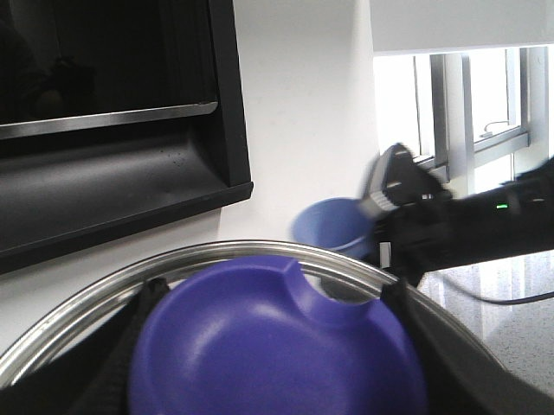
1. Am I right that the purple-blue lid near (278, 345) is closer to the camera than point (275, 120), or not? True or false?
true
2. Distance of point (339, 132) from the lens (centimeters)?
Approximately 75.4 cm.
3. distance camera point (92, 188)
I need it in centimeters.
The depth is 43.6 cm.
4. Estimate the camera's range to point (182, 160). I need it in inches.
Somewhere near 20.2 in.
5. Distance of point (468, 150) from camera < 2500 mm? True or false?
true
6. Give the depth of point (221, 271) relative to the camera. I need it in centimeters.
Depth: 9.5 cm.
